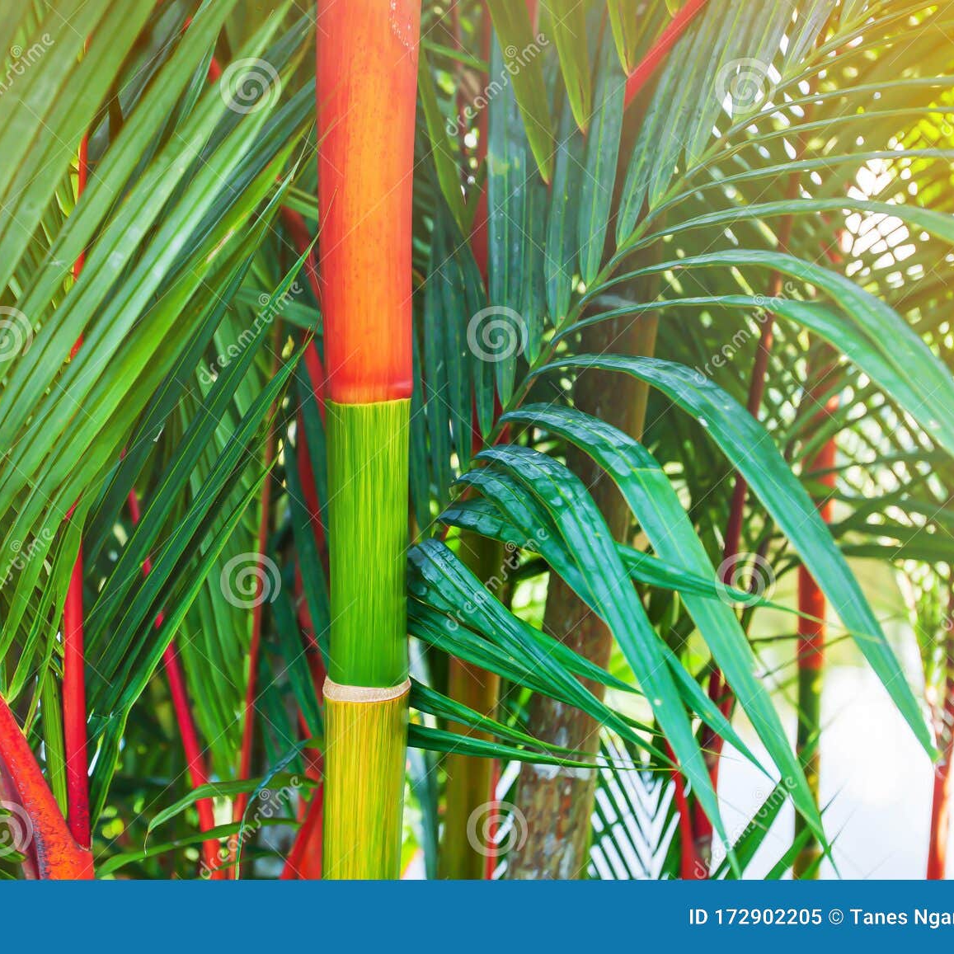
### Kindly provide the distance between the red leaf stalk at pixel (74,648) and the spot at pixel (726,323). (in centimeters) Leave out the unit.
61.7

### dist the bamboo-like stem segment at pixel (368,542) to the spot at pixel (144,260)? (in centimeters) Leave out the unit.
19.9

### From the camera's point of view, is the red palm stem at pixel (186,723) or the bamboo-like stem segment at pixel (368,542) farther away?
red palm stem

### Say which is nearer to the lens: the spot at pixel (863,754) or the yellow-green stem at pixel (364,640).
yellow-green stem at pixel (364,640)

### How far does the camera sit from the red leaf stalk at pixel (74,648)? (in centimeters) Leave out the unit.
60.0

### From the camera's point of view, how much farther is the spot at pixel (726,323) than the spot at pixel (144,260)? (in centimeters) Leave out the unit.
37.6

### Guess how far the spot at pixel (623,393) is from the lens. (in centimeters) Leave out the unit.
68.1

